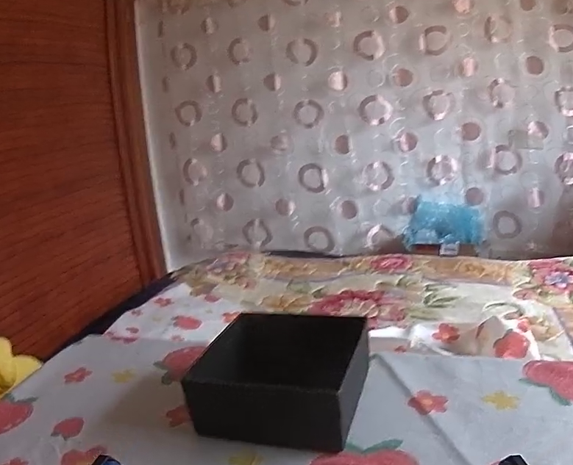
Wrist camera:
Distance, the spot at (26, 27) to the spot at (262, 177) (cm)? Round it. Write numbers in words. Answer: One hundred forty-nine centimetres
Distance, the spot at (556, 394) to the spot at (32, 413) (cm)? Round it. Write numbers in words. Answer: Fifty-two centimetres
Distance, the spot at (148, 299) to the spot at (338, 119) (cm)? Round it. Write numbers in words. Answer: One hundred thirty centimetres
Looking at this photo, what's the depth of the spot at (262, 177) (cm)? Round it. Write numbers in words. Answer: Two hundred thirty-two centimetres
how far past the spot at (556, 394) is the spot at (26, 27), depth-wise
Give it in cm. Round it. Write numbers in words. Answer: Sixty-four centimetres
Which of the two, the spot at (32, 413) or the spot at (475, 78), is further from the camera? Answer: The spot at (475, 78)
